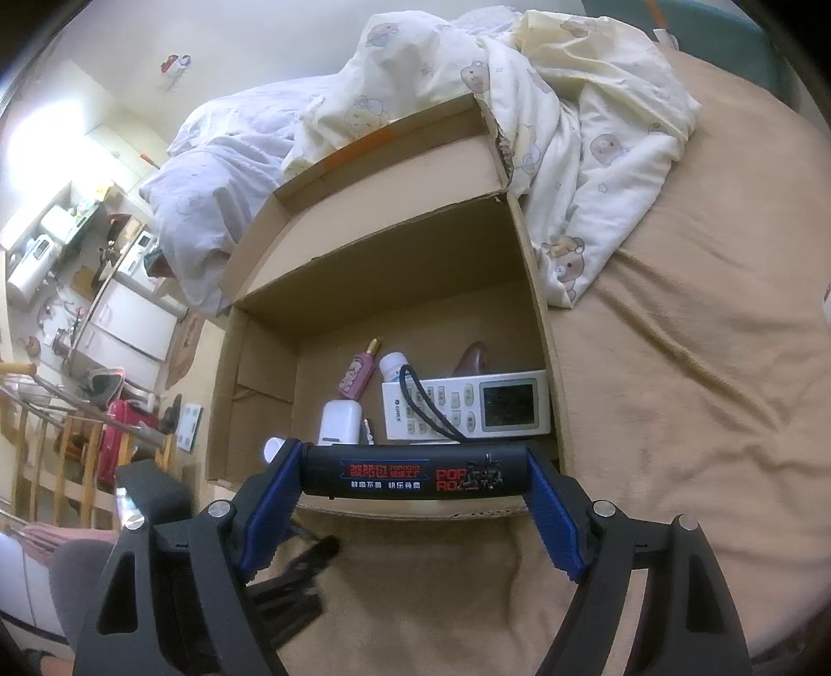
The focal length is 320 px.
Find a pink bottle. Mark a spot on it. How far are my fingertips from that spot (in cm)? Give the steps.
Where the fingertips would meet: at (416, 448), depth ~ 12.9 cm
Pink bottle: at (362, 367), depth ~ 29.8 cm
Ahead = object depth - fingertip depth = 29.8 - 12.9 = 16.9 cm
Right of the fingertips ~ -4.9 cm
Down from the fingertips ~ -3.0 cm
Total distance = sqrt(ahead**2 + right**2 + down**2) = sqrt(16.9**2 + (-4.9)**2 + (-3.0)**2) = 17.8 cm
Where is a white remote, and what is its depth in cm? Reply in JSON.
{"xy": [494, 404], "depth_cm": 21.2}
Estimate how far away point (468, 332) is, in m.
0.27
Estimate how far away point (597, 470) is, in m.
0.18
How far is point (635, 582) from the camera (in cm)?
13.1
